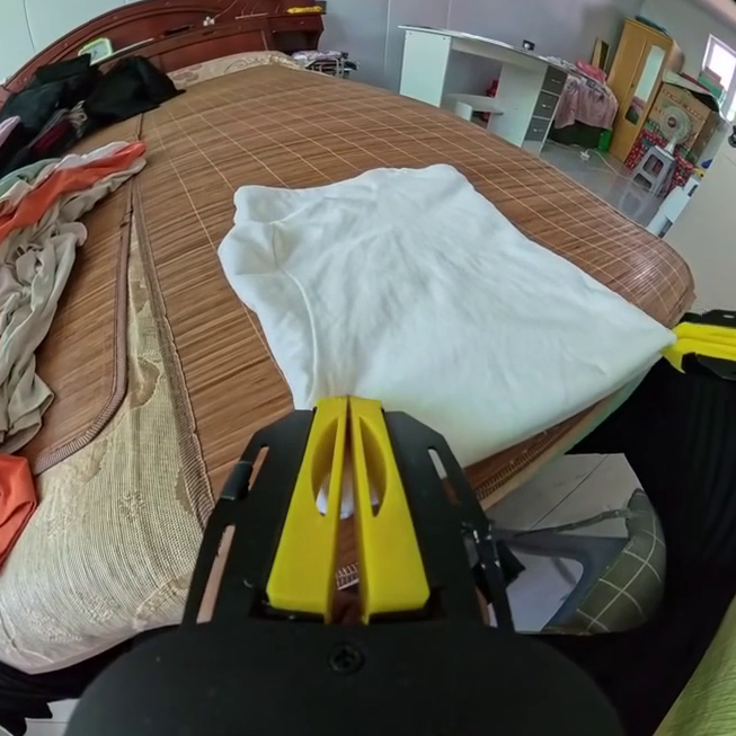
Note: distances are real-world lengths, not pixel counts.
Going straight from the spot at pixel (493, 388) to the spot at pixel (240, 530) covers 19.2 cm.
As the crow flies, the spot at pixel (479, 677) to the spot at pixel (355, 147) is 75.9 cm.
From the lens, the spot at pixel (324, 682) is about 3.5 cm away.
